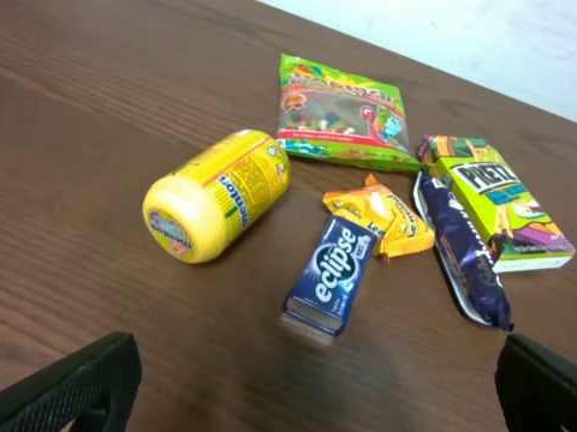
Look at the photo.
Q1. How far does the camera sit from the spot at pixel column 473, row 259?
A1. 27.9 cm

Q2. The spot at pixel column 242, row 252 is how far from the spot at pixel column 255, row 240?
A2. 1.4 cm

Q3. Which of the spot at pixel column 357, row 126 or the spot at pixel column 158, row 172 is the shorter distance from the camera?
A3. the spot at pixel column 158, row 172

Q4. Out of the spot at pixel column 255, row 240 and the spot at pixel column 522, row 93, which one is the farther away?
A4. the spot at pixel column 522, row 93

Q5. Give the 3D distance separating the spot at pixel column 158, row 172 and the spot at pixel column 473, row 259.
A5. 24.7 cm

